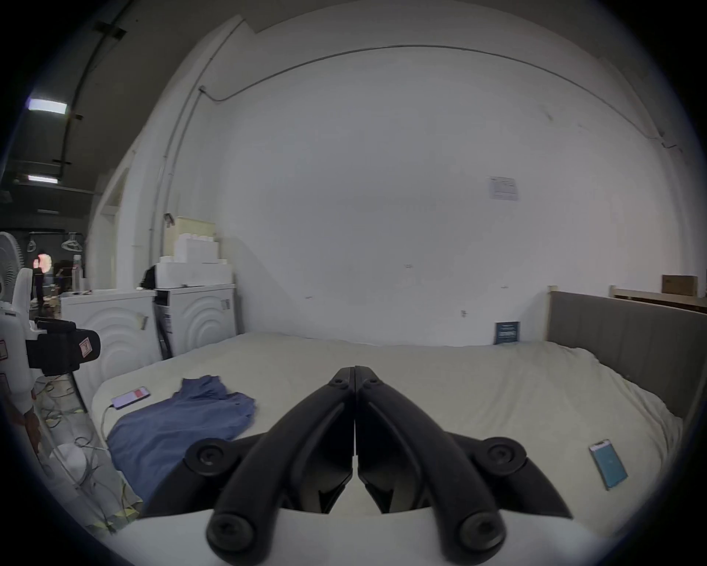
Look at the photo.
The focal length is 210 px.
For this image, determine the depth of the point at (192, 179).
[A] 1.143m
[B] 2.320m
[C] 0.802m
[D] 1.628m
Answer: [D] 1.628m
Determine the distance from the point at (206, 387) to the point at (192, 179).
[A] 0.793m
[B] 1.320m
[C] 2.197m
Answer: [C] 2.197m
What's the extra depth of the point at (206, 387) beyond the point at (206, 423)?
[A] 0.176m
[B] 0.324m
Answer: [A] 0.176m
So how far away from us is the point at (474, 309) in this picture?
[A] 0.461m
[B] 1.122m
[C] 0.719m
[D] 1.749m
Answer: [B] 1.122m
